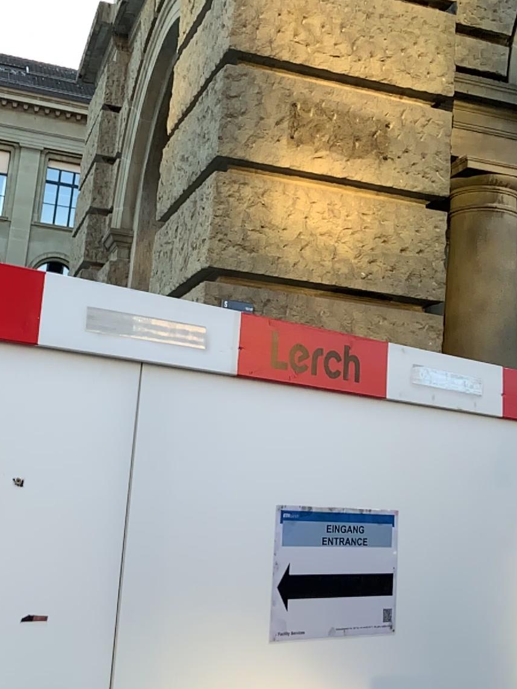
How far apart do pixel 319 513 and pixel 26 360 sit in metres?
0.85

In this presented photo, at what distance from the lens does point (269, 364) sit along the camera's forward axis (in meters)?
2.24

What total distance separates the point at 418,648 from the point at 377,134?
102 inches

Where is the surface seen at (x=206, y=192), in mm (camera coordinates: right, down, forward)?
(-231, -671, 4228)

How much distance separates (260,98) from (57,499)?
2.84m

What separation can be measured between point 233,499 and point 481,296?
302cm

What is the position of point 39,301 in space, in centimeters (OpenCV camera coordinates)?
(-42, -8, 186)

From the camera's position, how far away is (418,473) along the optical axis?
2.59 meters

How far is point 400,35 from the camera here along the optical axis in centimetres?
454

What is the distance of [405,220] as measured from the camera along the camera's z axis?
443 centimetres

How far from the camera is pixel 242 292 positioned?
164 inches

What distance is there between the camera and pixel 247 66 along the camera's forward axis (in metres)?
4.35

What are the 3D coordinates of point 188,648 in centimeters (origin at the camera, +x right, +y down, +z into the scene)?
(-15, 64, 208)

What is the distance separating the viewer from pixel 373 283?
4326 mm

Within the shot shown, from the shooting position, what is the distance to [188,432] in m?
2.11

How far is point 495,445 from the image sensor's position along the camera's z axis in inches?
111
